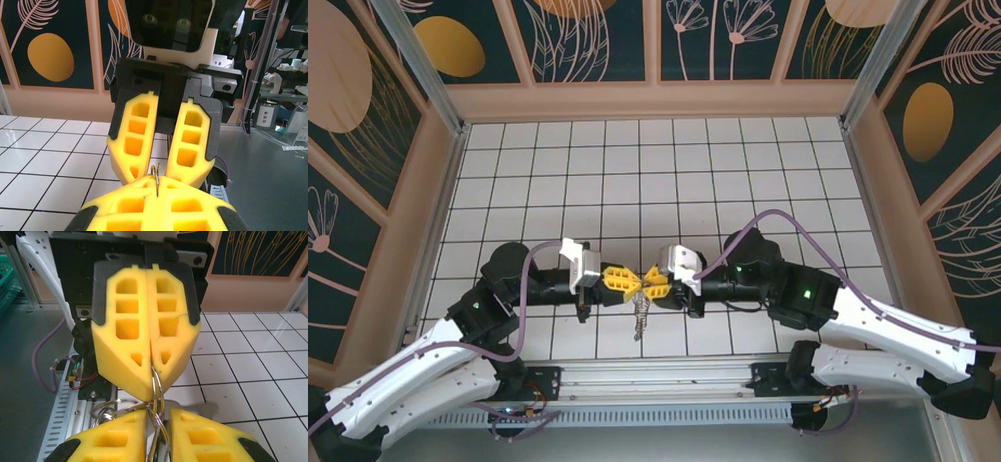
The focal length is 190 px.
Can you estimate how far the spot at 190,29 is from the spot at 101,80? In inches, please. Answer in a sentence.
It comes to 27.0 in.
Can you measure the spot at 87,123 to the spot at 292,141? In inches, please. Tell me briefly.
Just about 29.5 in.
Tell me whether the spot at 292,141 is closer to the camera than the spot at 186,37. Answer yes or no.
No
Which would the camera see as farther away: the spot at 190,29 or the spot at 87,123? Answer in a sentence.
The farther one is the spot at 87,123.
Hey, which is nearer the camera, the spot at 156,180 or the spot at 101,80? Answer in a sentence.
The closer one is the spot at 156,180.
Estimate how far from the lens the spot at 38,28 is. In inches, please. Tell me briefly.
Close to 26.4 in.
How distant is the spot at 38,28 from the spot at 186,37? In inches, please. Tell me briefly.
Roughly 29.6 in.
